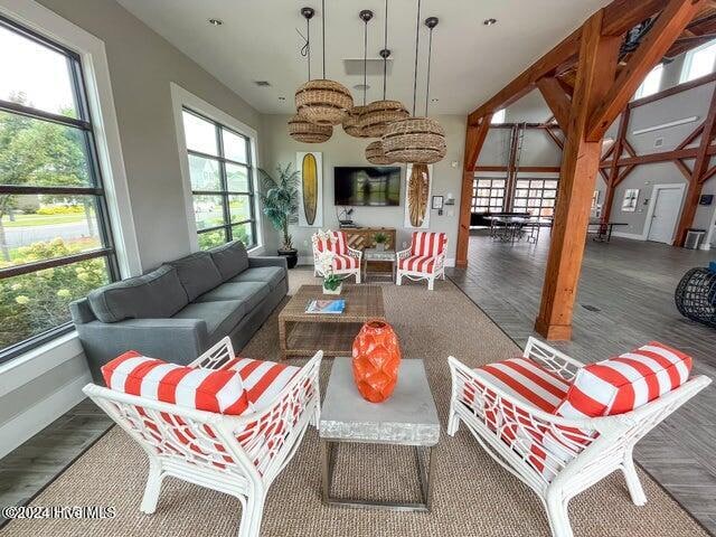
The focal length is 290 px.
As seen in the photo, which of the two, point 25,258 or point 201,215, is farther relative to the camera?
point 201,215

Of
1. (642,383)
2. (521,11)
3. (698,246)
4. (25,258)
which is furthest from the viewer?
(698,246)

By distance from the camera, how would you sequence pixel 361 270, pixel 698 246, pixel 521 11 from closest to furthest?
pixel 521 11, pixel 361 270, pixel 698 246

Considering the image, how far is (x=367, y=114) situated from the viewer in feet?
7.57

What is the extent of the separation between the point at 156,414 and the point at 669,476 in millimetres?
2488

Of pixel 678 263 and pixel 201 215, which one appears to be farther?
pixel 678 263

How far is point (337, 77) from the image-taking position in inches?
147

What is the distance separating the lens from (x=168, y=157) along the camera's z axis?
301 centimetres

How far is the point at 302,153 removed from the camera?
5691 mm

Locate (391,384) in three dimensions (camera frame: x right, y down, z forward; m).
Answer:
(0.15, 0.53, 1.33)

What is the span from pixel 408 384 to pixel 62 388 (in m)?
2.33

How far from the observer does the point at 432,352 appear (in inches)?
106

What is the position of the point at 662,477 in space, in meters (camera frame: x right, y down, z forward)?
(1.62, 1.11, 1.53)

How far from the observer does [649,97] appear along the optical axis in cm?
894

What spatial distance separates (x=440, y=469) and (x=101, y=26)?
389cm

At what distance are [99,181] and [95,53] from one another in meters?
0.94

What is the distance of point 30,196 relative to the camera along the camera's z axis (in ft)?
6.21

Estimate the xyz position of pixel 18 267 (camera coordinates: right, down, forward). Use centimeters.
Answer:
(-212, 0, 180)

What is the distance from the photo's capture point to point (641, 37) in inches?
100

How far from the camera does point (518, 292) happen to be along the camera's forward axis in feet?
14.5

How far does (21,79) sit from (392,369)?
9.42 feet

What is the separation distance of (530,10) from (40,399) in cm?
459

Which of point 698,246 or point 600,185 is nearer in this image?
point 698,246
